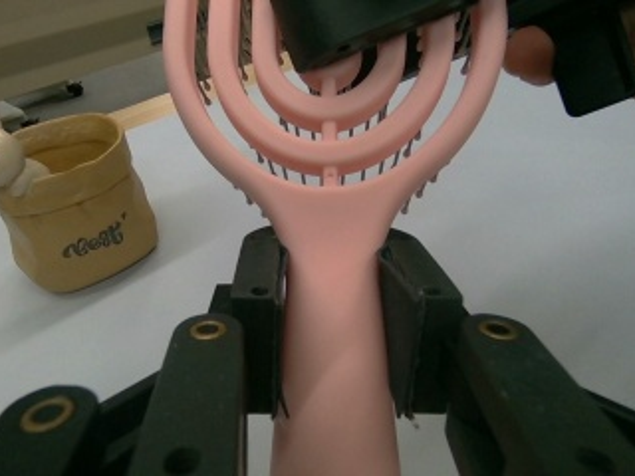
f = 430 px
**Question:** which one closer to camera, the surface at (82, 74) or the surface at (626, 357)?
**Answer:** the surface at (626, 357)

**Question:** Determine the distance from the surface at (626, 357) to the surface at (82, 74).
**Answer:** 58.7 inches

**Question:** Could you estimate how far the surface at (580, 264) is from the camera?
**Answer:** 10.1 inches

**Question:** Estimate how far from the lens the surface at (64, 64) is.
**Answer:** 48.4 inches

**Question:** Camera-to-surface at (264, 127) range?
**Answer:** 3.2 inches

**Question:** How far apart, point to point, are the surface at (64, 64) and the surface at (580, 264)?
**Answer:** 56.6 inches

**Question:** How far away from the viewer does the surface at (352, 433) sit?
**Answer:** 2.9 inches

